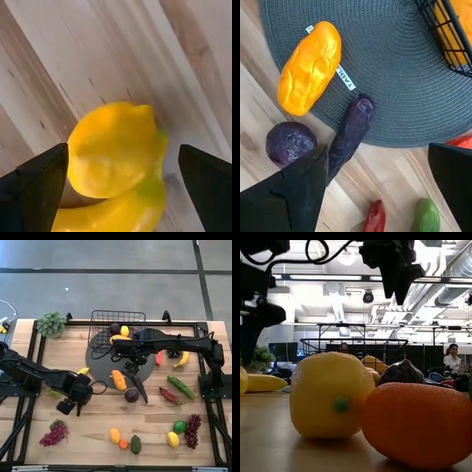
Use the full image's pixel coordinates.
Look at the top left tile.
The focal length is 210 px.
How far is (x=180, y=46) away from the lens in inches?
5.50

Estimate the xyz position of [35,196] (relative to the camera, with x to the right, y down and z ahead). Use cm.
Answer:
(-2.6, 2.6, 6.6)

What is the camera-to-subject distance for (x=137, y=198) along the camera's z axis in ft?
0.431

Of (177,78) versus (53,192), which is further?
(177,78)

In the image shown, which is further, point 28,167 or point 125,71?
point 125,71

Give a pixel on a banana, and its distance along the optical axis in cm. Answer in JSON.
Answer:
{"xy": [114, 209], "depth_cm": 13.7}

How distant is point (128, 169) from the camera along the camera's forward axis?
11.5cm

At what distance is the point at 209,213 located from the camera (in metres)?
0.082

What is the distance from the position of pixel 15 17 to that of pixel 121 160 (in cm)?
11.8

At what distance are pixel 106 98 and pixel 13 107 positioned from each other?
0.226ft

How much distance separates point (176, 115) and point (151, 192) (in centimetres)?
5.6

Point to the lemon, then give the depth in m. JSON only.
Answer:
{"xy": [111, 148], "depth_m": 0.113}

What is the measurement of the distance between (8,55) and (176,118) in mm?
127

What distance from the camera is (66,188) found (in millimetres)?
164

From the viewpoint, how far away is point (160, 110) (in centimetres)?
14.9

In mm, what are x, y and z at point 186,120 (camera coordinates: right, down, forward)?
(50, 3, 150)

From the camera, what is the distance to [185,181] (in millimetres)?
101

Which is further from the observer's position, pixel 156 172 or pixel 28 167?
pixel 156 172

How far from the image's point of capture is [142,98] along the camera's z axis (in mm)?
148
